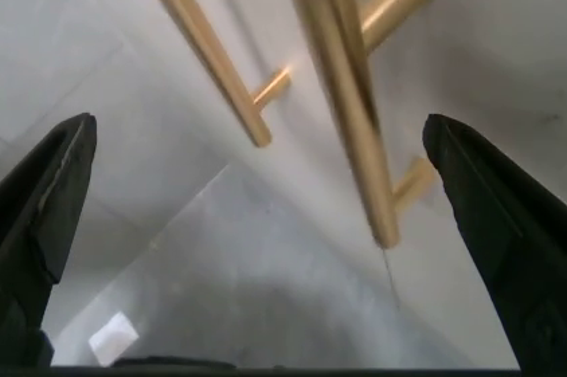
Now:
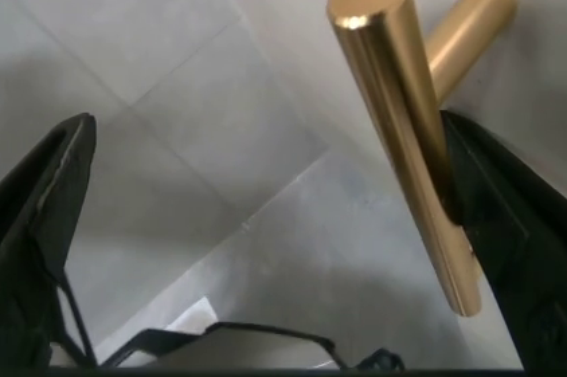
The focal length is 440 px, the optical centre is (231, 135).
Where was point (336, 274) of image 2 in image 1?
[243, 285]
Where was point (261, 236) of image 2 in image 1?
[170, 254]
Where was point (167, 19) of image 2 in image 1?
[44, 51]
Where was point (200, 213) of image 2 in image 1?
[104, 239]
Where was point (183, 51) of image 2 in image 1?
[66, 82]
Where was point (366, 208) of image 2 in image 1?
[266, 218]
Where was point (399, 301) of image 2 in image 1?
[301, 305]
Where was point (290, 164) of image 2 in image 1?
[193, 180]
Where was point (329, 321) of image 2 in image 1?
[239, 332]
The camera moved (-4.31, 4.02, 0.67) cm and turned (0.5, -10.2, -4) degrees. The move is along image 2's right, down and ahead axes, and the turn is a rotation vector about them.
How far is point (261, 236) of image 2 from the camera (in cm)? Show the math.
Match in image 1: (170, 254)
Lens distortion: small
Without the rotation = (170, 254) rotated by (-0.5, 10.2, 4) degrees = (240, 255)
Shift in x = 240 - 261 = -21 px
Pixels from centre = 240 - 231 = 9 px
Depth = (focal length · move right - pixels from centre · move ahead) / shift = (440 · (-4.31) - 9 · 0.67) / (-21) = (-1896.4 - 6.03) / (-21) = -1902.43 / (-21) = 90.6 cm
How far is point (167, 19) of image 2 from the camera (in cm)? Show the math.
Match in image 1: (44, 51)
Lens distortion: small
Without the rotation = (44, 51) rotated by (-0.5, 10.2, 4) degrees = (137, 50)
Shift in y = 50 - 19 = 31 px
Pixels from centre = 50 - 135 = -85 px
Depth = (focal length · move down - pixels from centre · move ahead) / shift = (440 · 4.02 - (-85) · 0.67) / 31 = (1768.8 - (-56.95)) / 31 = 1825.75 / 31 = 58.9 cm
